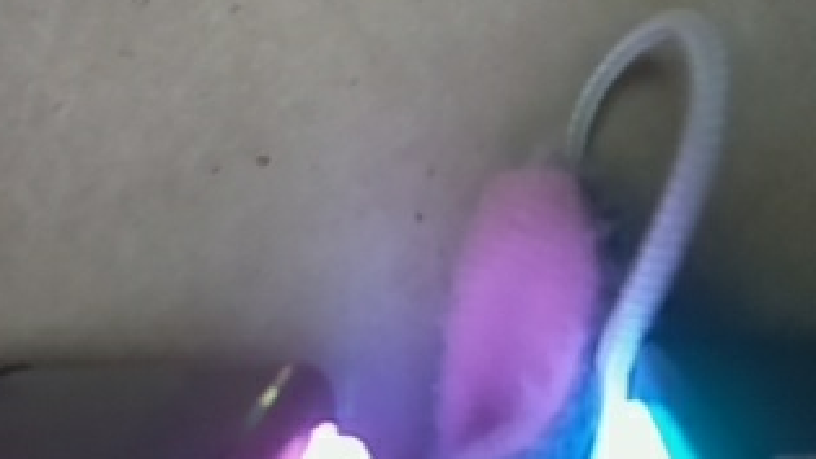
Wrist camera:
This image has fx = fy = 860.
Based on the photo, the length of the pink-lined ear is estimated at 2.3 centimeters.
